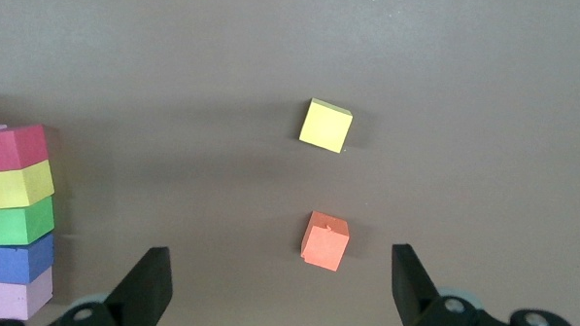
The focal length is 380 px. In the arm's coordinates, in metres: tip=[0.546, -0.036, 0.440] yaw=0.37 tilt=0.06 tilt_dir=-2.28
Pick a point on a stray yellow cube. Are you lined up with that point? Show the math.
Stray yellow cube: pixel (327, 122)
Spot straight below the gripper: (310, 117)
Error right in the image ~ 0.025 m
Error up in the image ~ -0.008 m
Image right, in the arm's axes = (cos(yaw), sin(yaw)) = (cos(0.37), sin(0.37)) = (0.932, 0.362)
Image up, in the arm's axes = (-sin(yaw), cos(yaw)) = (-0.362, 0.932)
Move = error right * image right + error up * image up = 0.025 * (0.932, 0.362) + (-0.008) * (-0.362, 0.932) = (0.026, 0.002) m
Goal = tip + move = (0.546, -0.036) + (0.026, 0.002) = (0.572, -0.034) m
Distance to move = sqrt(0.026**2 + 0.002**2) = 0.026 m
Lined up (within 0.02 m)? 0.026 >= 0.02, so no
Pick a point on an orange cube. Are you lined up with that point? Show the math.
Orange cube: pixel (325, 240)
Spot straight below the gripper: (310, 117)
Error right in the image ~ 0.022 m
Error up in the image ~ -0.191 m
Image right, in the arm's axes = (cos(yaw), sin(yaw)) = (cos(0.37), sin(0.37)) = (0.932, 0.362)
Image up, in the arm's axes = (-sin(yaw), cos(yaw)) = (-0.362, 0.932)
Move = error right * image right + error up * image up = 0.022 * (0.932, 0.362) + (-0.191) * (-0.362, 0.932) = (0.090, -0.170) m
Goal = tip + move = (0.546, -0.036) + (0.090, -0.170) = (0.636, -0.206) m
Distance to move = sqrt(0.090**2 + (-0.170)**2) = 0.192 m
Lined up (within 0.02 m)? 0.192 >= 0.02, so no
